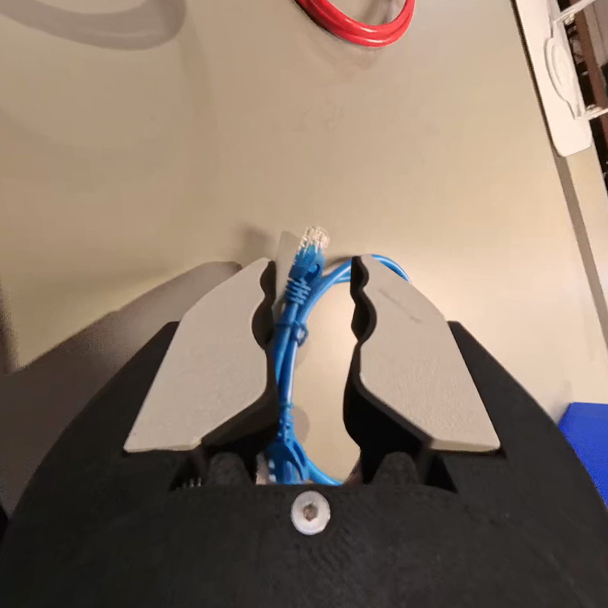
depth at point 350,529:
5.0 centimetres.
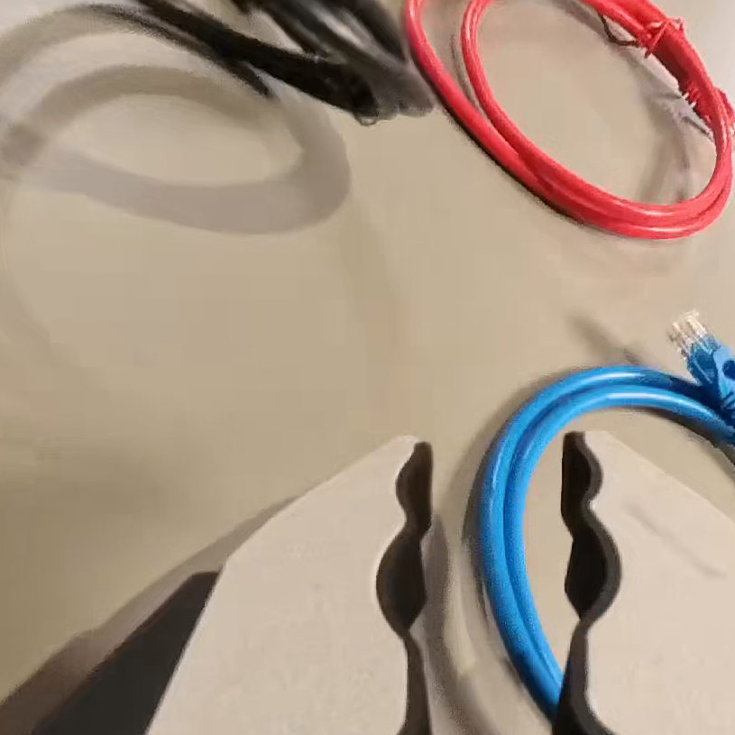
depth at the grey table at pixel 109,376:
17.3 centimetres.
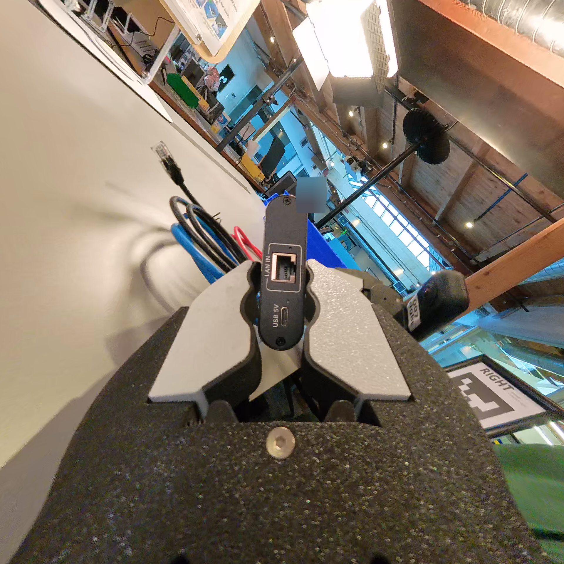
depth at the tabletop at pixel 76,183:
16.7 centimetres.
